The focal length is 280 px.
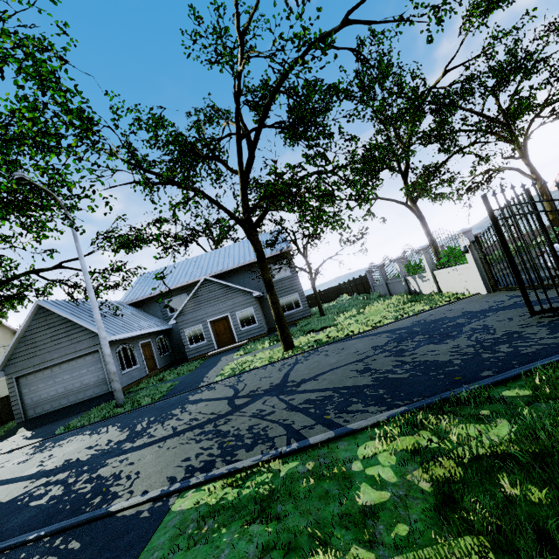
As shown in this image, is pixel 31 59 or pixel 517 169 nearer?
pixel 31 59

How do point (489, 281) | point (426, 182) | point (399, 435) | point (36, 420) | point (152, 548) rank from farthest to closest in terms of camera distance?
point (426, 182), point (36, 420), point (489, 281), point (399, 435), point (152, 548)

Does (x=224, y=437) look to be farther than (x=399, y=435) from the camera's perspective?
Yes

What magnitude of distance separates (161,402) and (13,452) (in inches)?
229

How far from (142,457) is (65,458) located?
3.50 meters

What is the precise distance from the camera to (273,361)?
37.4 feet

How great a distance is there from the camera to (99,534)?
3604 mm

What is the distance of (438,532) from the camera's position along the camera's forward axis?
6.43 feet

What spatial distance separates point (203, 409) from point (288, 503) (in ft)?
17.8

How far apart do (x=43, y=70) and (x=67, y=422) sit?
13.8 m

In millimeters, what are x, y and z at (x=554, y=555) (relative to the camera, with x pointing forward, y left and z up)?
(1745, -1715, -1721)

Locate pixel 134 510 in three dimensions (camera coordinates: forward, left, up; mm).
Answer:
(3918, 2039, -3238)

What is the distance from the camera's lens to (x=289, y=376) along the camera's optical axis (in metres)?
8.24

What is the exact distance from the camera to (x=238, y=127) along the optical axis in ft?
36.9

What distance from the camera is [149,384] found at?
15.4 m

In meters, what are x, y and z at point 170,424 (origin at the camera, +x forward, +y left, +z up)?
(7.41, 2.88, -3.83)

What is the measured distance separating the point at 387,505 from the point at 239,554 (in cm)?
139

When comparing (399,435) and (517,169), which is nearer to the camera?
(399,435)

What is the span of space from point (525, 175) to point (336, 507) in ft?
103

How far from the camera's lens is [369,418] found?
430 centimetres

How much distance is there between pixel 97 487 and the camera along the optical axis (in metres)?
5.04

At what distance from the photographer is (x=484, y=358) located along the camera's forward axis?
501cm

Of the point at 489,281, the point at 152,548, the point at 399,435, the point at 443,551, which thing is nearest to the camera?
the point at 443,551
